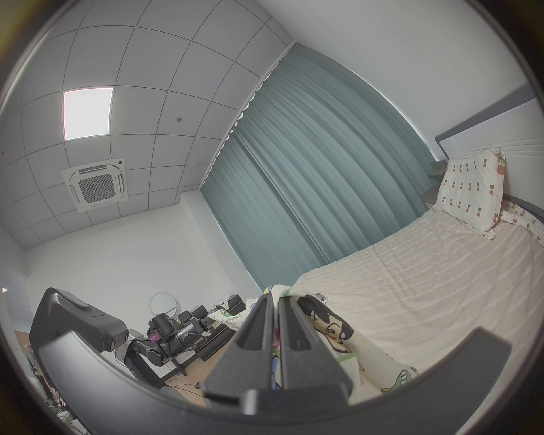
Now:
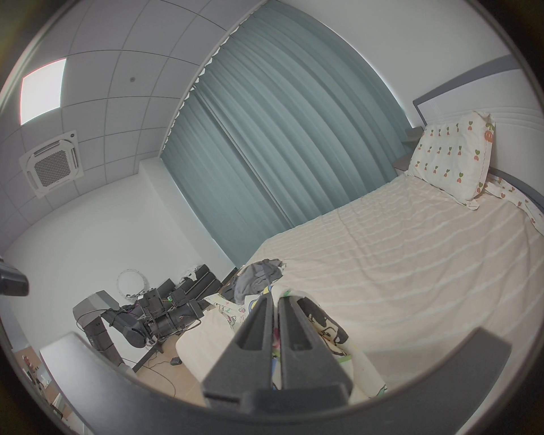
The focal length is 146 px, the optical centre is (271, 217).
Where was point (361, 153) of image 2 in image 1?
[392, 190]
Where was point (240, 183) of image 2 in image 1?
[278, 220]
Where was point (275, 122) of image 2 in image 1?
[311, 165]
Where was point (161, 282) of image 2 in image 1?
[194, 308]
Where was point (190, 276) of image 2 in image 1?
[223, 304]
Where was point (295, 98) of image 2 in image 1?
[328, 142]
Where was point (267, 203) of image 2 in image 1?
[304, 239]
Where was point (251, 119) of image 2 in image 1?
[289, 162]
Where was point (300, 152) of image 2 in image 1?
[335, 192]
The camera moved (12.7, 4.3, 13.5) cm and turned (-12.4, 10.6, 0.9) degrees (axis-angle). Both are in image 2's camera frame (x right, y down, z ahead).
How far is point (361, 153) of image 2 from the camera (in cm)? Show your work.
Match in image 1: (392, 190)
Lens distortion: too large to triangulate
Estimated depth ≈ 120.0 cm
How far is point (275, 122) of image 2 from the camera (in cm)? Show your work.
Match in image 1: (311, 165)
Lens distortion: too large to triangulate
Estimated depth ≈ 140.3 cm
